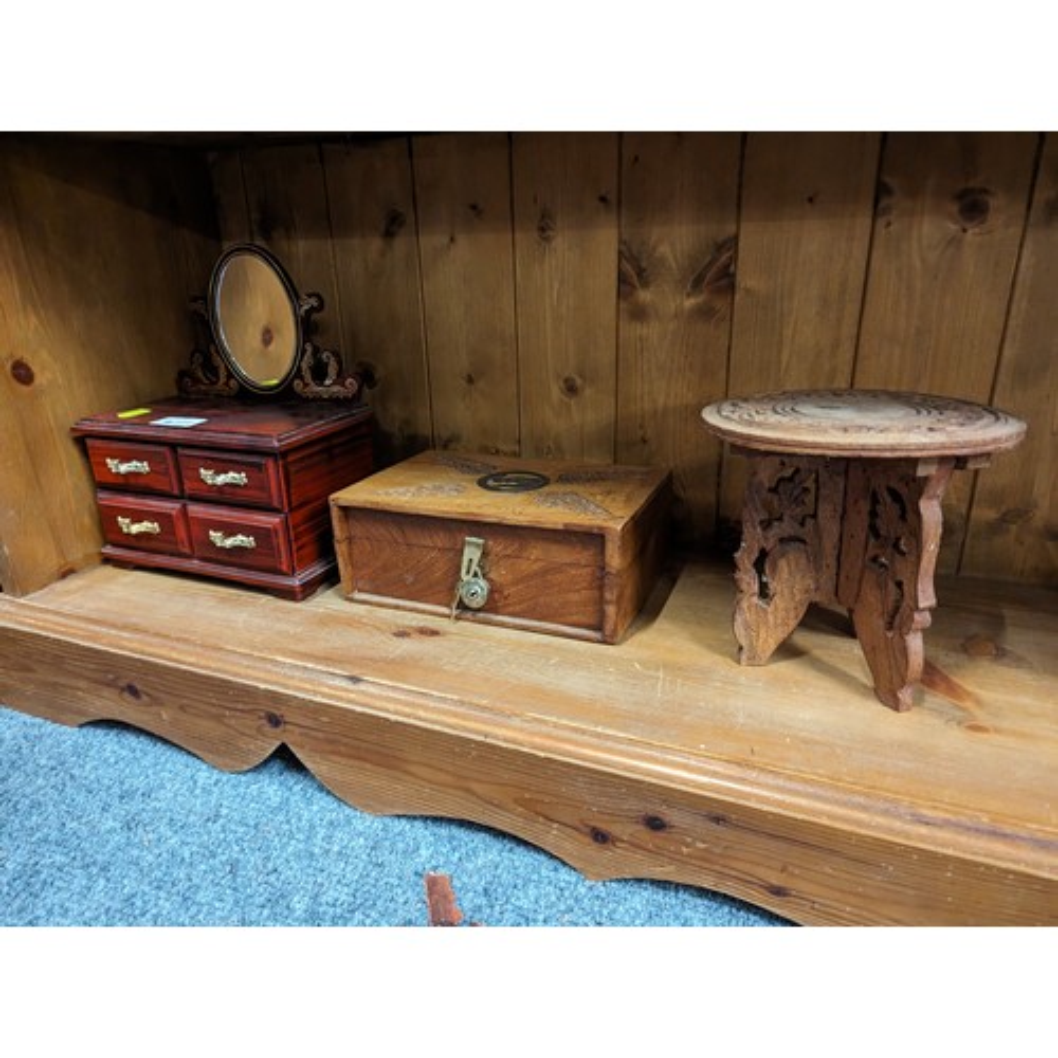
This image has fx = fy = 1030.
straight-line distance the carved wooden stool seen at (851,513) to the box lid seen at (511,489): 11 inches
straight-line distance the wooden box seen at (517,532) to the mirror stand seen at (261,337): 13 inches
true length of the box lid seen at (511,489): 10 inches
